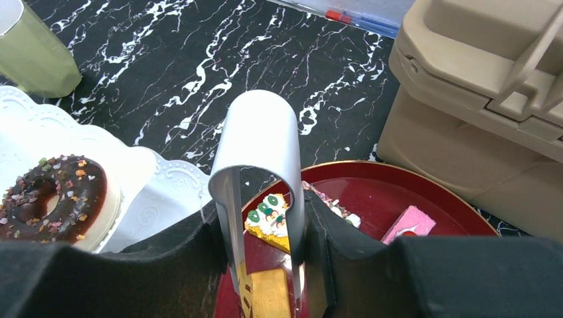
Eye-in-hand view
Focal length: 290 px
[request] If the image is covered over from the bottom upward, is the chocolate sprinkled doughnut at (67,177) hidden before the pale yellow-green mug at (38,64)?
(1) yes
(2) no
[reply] 1
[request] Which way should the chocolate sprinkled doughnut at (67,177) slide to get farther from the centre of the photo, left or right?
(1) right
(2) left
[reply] 2
